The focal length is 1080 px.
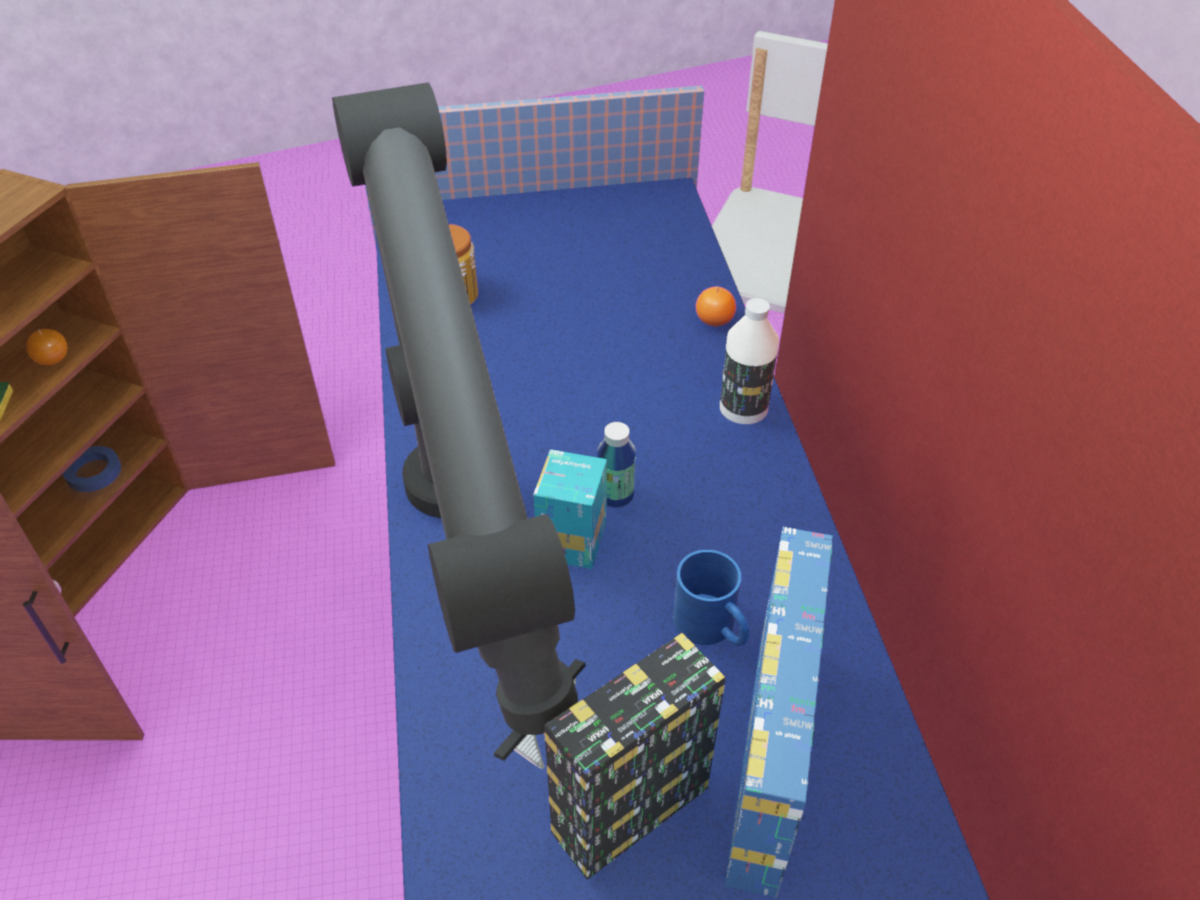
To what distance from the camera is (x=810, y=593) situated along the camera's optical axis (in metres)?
1.063

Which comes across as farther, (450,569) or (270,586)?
(270,586)

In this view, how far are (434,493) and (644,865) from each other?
0.530 metres

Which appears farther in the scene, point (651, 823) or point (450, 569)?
point (651, 823)

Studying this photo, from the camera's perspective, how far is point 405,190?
1.091 m

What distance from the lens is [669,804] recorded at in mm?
1092

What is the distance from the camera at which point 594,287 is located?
1.728 metres

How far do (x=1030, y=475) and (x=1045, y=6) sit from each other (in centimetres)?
53.7

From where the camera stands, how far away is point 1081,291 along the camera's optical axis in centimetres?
117.6

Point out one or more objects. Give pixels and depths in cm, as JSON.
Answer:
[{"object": "bottle", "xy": [749, 365], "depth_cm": 143.7}]

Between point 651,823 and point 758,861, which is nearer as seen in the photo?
point 758,861

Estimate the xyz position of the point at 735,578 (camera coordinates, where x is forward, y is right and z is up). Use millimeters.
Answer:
(1244, 155, -147)

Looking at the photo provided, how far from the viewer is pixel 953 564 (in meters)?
1.579

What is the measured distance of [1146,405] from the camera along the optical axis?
108.7 centimetres

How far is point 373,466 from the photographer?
2645mm

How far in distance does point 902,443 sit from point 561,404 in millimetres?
562

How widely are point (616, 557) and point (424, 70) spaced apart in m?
2.768

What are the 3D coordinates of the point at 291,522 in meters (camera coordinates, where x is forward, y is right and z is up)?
(2.521, -0.717, -0.169)
